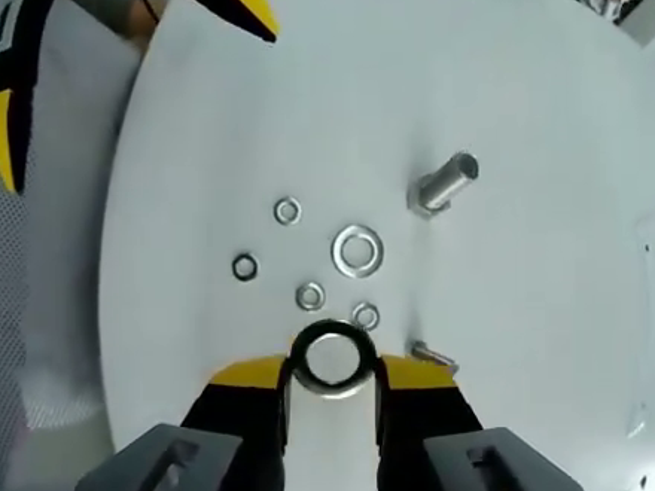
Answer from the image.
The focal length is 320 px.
Operator: What's the range from the camera to the large washer located at (332,357)?
Robot: 203 millimetres
Operator: Looking at this photo, what's the depth of the point at (432,252)?
Robot: 219 millimetres
Operator: From the camera, how far is the point at (280,299)?
Robot: 206 millimetres
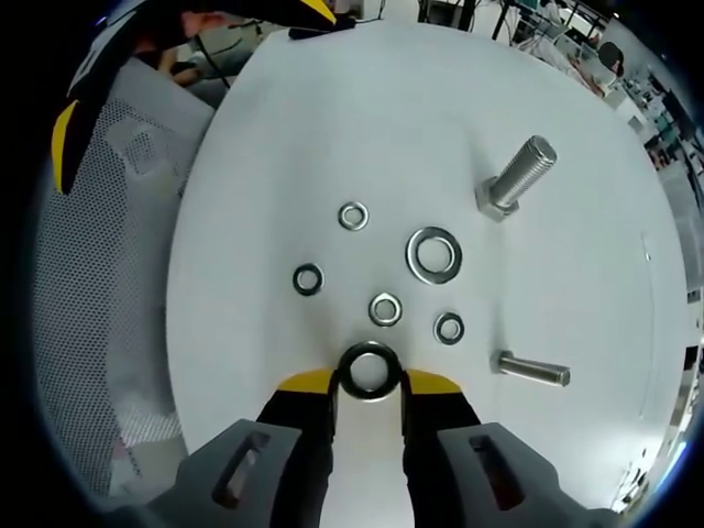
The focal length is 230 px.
Operator: What's the range from the camera to the washer located at (369,359)?
Robot: 123 millimetres
Operator: Looking at this photo, what's the depth of the point at (426,251)?
Robot: 136 millimetres
Operator: From the camera, how far is the desk located at (287,132)?
Robot: 161 millimetres
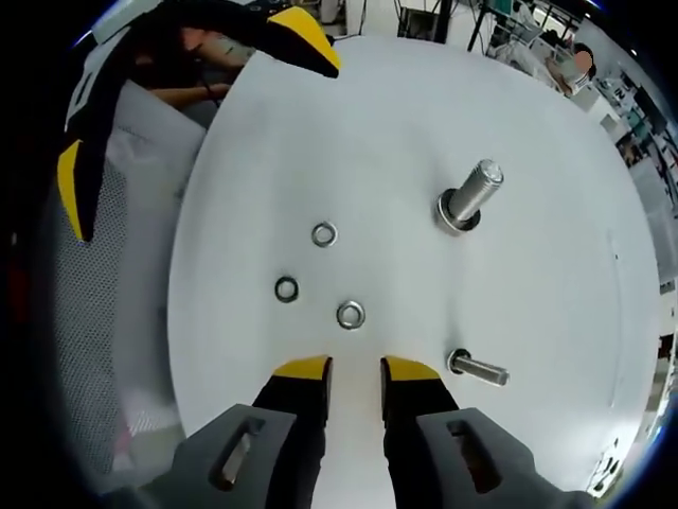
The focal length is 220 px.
Operator: What's the range from the camera to the small bolt located at (478,368)?
Robot: 101 millimetres
Operator: Looking at this photo, what's the depth of the point at (369,217)?
Robot: 165 millimetres
Operator: From the camera, how far is the point at (325,316)?
Robot: 148 millimetres
